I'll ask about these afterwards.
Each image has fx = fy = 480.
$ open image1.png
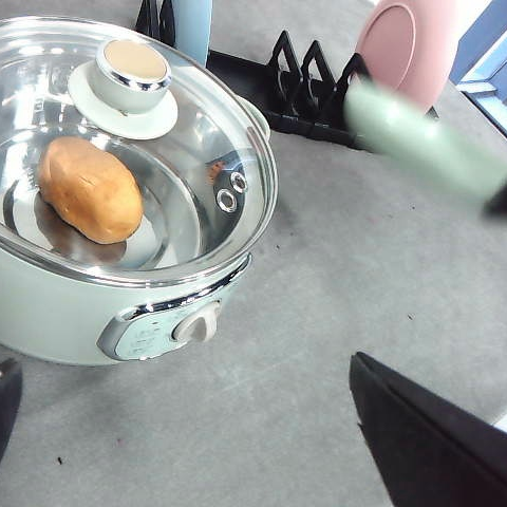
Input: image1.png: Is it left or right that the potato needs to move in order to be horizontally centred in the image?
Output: Right.
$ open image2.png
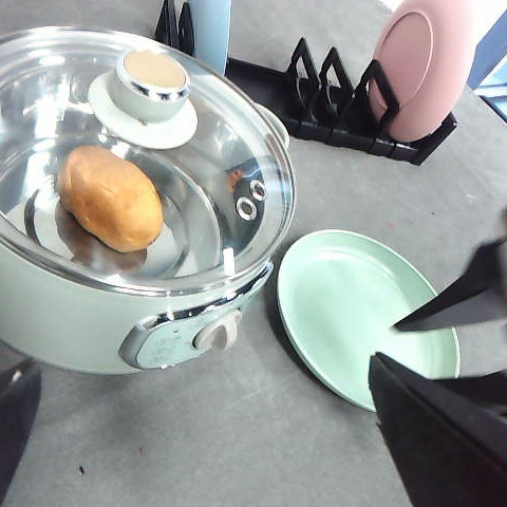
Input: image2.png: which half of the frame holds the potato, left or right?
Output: Left.
